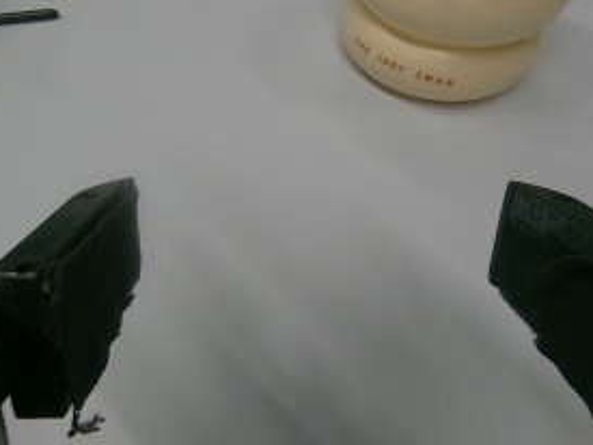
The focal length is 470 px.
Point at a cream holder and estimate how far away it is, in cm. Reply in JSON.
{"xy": [443, 27], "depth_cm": 19.9}
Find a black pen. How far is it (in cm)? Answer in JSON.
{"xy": [5, 18], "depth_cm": 27.5}
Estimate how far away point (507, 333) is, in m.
0.167
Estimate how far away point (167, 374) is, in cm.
15.8
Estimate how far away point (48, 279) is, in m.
0.063
